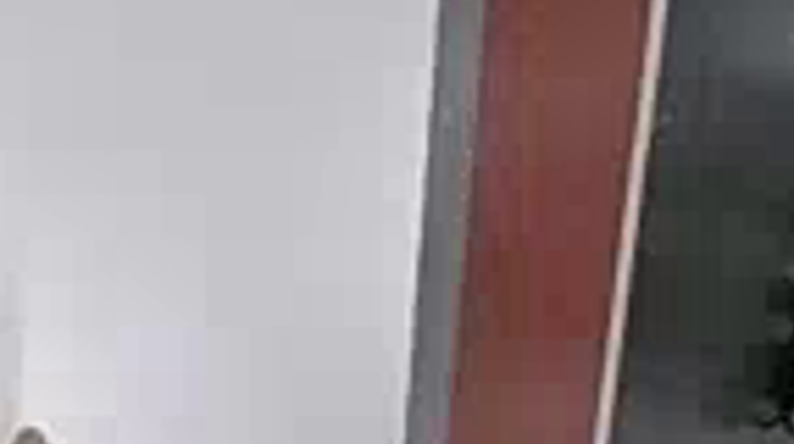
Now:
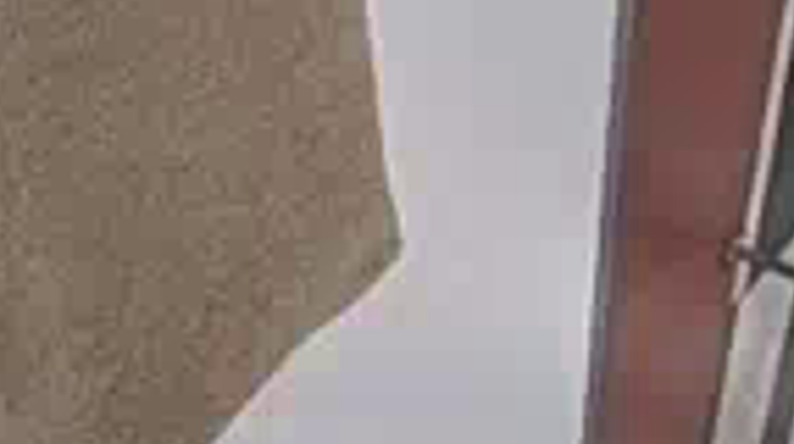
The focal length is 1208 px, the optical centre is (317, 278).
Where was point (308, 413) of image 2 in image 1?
out of view
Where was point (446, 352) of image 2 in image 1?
out of view
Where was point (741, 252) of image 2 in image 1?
out of view
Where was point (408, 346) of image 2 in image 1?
out of view
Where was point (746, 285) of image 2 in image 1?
out of view
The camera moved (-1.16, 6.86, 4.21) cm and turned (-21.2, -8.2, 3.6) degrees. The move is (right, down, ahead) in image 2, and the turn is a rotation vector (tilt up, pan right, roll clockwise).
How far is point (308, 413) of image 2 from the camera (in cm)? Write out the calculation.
In image 1: out of view, so can't triangulate
Depth: about 47.7 cm
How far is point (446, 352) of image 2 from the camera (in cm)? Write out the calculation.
In image 1: out of view, so can't triangulate
Depth: about 55.0 cm
